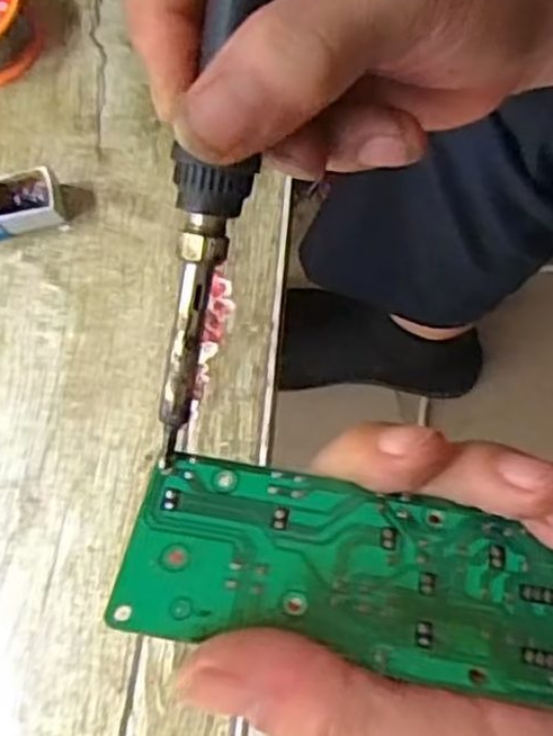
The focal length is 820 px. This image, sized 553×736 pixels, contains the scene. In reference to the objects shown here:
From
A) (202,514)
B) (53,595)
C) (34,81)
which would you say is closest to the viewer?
(202,514)

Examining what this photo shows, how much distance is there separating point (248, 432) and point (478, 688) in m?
0.146

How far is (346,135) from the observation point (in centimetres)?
21.4

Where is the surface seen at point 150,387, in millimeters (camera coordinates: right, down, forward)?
(-48, 7, 327)

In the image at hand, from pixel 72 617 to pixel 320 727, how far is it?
0.152m

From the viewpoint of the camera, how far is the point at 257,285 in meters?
0.334

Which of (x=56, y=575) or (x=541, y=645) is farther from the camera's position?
(x=56, y=575)

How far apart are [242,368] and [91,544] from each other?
0.271 feet

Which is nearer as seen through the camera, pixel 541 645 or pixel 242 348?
pixel 541 645

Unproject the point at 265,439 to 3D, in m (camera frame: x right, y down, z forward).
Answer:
(-0.004, 0.026, 0.319)

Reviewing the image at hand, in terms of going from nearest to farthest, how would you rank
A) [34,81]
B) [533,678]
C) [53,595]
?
[533,678]
[53,595]
[34,81]

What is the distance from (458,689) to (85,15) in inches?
12.74

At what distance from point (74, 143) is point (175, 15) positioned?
174 millimetres

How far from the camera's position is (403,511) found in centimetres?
21.9

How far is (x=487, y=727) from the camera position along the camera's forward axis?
0.185 m

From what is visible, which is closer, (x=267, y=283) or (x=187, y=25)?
(x=187, y=25)

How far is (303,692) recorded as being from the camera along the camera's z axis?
18.3 cm

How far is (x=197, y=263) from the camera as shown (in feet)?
0.674

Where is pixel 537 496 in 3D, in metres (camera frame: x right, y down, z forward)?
(0.063, 0.031, 0.198)

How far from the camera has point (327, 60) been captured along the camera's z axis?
0.583 ft

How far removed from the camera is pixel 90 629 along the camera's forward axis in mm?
309

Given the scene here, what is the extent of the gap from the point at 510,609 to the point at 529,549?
0.017 metres

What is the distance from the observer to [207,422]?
1.055 ft
